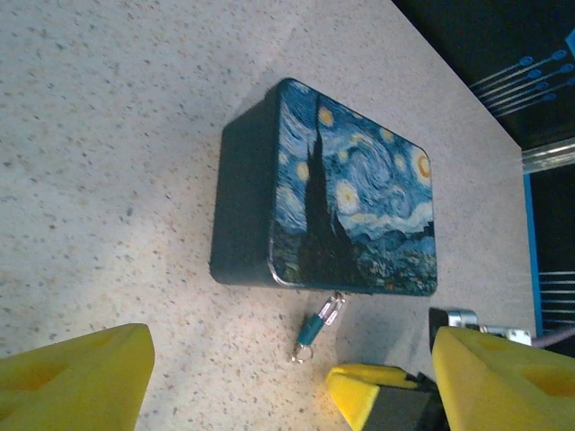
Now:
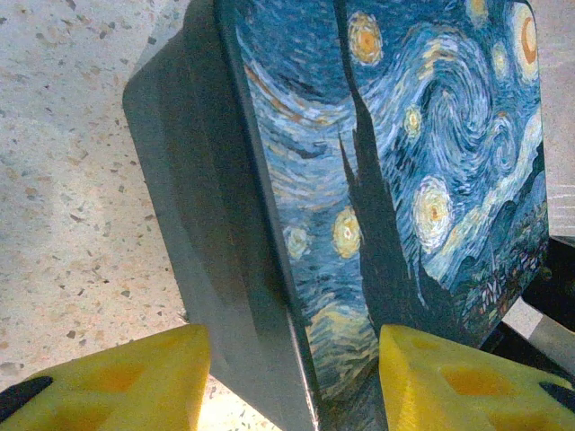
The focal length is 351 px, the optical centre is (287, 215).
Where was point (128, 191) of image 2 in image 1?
[192, 190]
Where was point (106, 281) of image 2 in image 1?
[174, 230]
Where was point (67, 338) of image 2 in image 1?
[153, 253]
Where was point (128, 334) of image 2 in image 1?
[180, 262]
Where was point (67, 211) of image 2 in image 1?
[164, 192]
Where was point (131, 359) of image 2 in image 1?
on the gripper
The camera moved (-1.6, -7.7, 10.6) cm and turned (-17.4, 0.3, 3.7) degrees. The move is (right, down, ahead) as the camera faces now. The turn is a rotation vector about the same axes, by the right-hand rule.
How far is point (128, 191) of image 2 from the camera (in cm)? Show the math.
Match in image 1: (192, 190)
Lens distortion: small
Corrected for the turn = (192, 190) rotated by (17.4, -0.3, -3.7) degrees = (178, 84)
Shift in y = 84 − 191 = -107 px
Pixels from centre = 84 − 215 = -131 px
Depth = (focal length × move down − pixels from centre × move ahead) / shift = (351 × (-7.7) − (-131) × 10.6) / (-107) = (-2702.7 − (-1388.6)) / (-107) = -1314.1 / (-107) = 12.3 cm
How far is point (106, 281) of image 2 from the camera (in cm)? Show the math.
Match in image 1: (174, 230)
Lens distortion: small
Corrected for the turn = (174, 230) rotated by (17.4, -0.3, -3.7) degrees = (166, 129)
Shift in y = 129 − 281 = -152 px
Pixels from centre = 129 − 215 = -86 px
Depth = (focal length × move down − pixels from centre × move ahead) / shift = (351 × (-7.7) − (-86) × 10.6) / (-152) = (-2702.7 − (-911.6)) / (-152) = -1791.1 / (-152) = 11.8 cm
